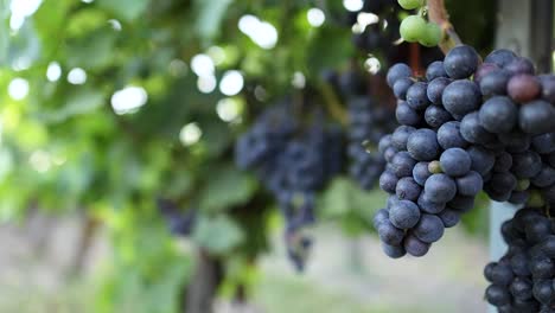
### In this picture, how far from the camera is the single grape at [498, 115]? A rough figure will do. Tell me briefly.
Maybe 36 centimetres.

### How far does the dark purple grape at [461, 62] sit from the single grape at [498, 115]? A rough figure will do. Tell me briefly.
Roughly 3 centimetres.

